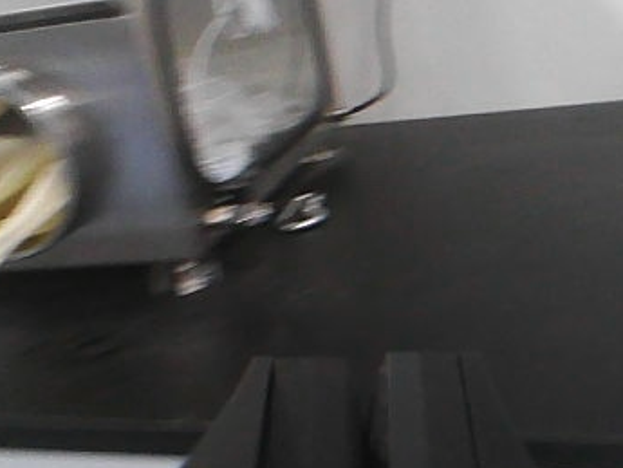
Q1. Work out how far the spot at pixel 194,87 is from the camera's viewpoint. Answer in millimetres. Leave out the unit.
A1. 815

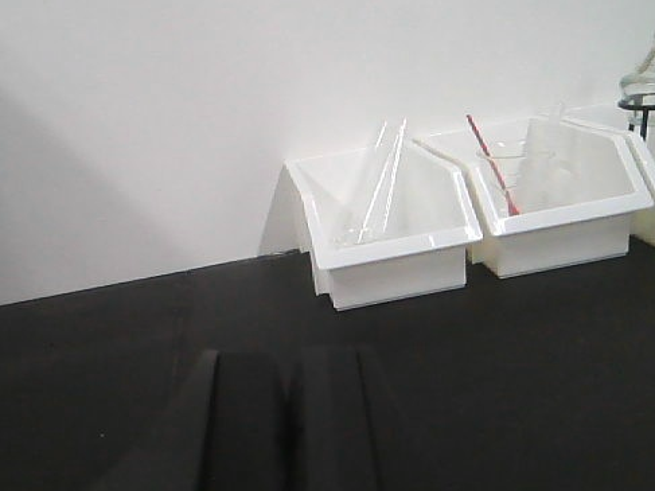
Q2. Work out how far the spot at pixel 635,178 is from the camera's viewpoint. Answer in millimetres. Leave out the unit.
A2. 652

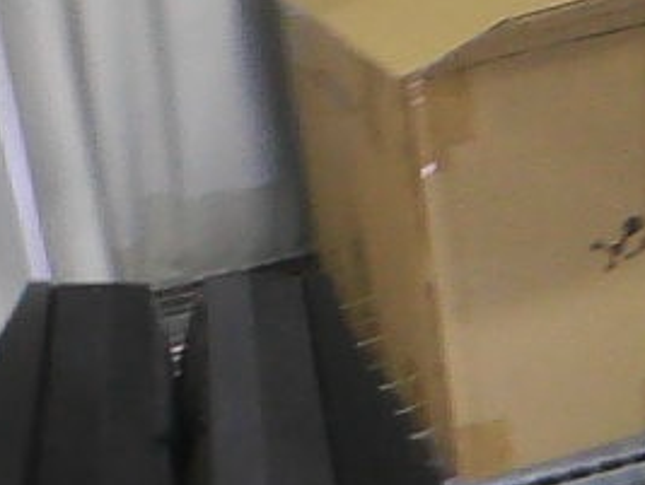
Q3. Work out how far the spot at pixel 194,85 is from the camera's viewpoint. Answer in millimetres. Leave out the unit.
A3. 1770

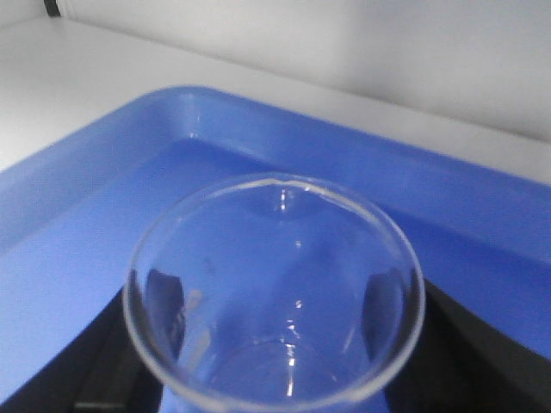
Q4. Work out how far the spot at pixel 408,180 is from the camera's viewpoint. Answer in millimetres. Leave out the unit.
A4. 248

